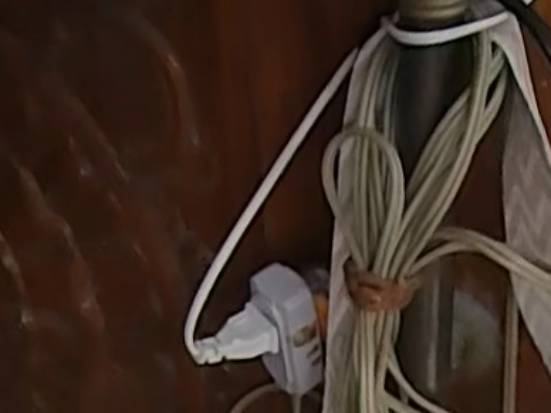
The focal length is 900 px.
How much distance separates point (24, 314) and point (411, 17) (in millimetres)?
433

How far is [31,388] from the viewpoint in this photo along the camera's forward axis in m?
0.718

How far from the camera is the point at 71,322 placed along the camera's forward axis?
2.137 feet

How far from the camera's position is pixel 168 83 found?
51.6 centimetres

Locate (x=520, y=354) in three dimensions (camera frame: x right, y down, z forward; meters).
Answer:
(0.124, 0.075, 0.458)

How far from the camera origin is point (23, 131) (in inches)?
22.85

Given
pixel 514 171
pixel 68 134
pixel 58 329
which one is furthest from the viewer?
pixel 58 329

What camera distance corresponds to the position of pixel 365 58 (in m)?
0.381

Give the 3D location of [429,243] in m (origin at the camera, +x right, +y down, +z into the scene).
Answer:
(0.064, 0.015, 0.373)

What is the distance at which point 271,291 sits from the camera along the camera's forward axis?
41.9cm

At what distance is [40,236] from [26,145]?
0.229 ft

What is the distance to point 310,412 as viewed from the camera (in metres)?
0.508

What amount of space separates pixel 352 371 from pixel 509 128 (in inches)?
4.91

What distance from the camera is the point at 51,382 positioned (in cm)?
70.1

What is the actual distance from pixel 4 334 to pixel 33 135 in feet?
0.643

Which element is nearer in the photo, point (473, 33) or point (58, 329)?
point (473, 33)

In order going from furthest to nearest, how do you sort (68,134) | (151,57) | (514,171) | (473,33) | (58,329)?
(58,329) → (68,134) → (151,57) → (514,171) → (473,33)

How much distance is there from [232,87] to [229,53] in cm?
4.6

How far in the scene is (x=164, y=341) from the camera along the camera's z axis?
60.5 cm

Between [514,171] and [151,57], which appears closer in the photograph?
[514,171]

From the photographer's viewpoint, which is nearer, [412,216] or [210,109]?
[412,216]

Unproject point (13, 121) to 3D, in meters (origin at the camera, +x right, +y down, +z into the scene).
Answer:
(-0.168, -0.055, 0.579)

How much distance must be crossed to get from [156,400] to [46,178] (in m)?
0.176
